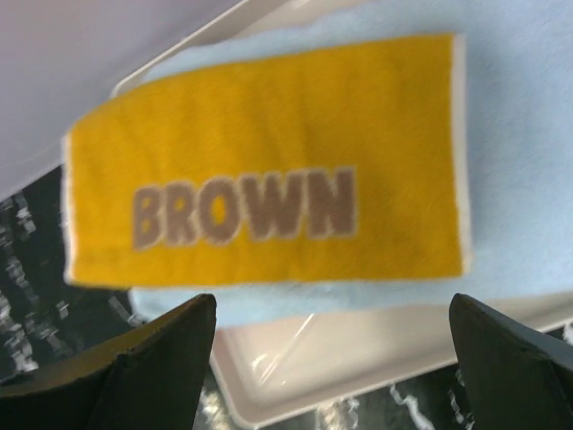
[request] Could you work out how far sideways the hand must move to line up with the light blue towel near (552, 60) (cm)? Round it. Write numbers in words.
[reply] eleven centimetres to the right
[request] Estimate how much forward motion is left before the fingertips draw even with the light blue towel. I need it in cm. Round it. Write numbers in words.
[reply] twelve centimetres
